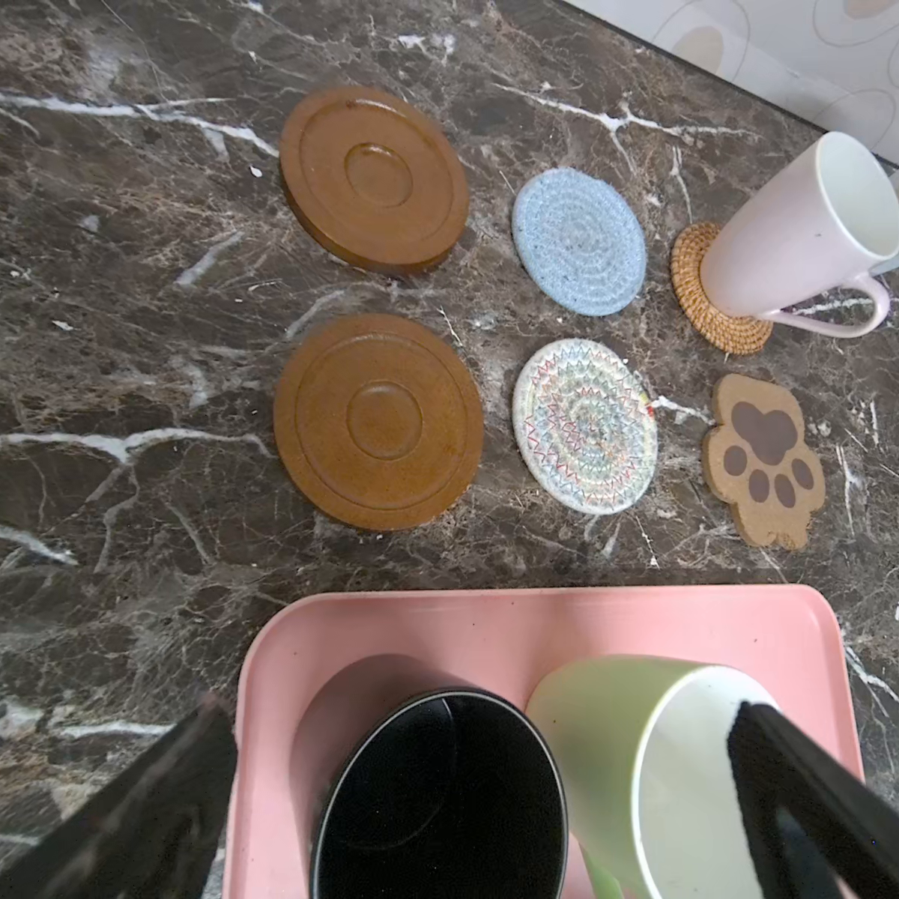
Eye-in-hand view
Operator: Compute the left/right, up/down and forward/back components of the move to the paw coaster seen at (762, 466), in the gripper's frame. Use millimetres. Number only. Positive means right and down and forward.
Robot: [+205, +90, +263]
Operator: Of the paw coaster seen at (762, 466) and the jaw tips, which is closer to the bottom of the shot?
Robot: the jaw tips
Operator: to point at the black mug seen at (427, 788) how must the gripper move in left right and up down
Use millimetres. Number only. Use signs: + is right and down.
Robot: [-26, +146]
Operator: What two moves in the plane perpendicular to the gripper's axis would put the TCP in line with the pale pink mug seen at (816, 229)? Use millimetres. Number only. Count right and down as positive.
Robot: [+198, -62]
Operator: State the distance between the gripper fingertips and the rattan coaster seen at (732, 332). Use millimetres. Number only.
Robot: 379
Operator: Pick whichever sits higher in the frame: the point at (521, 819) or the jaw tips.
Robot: the jaw tips
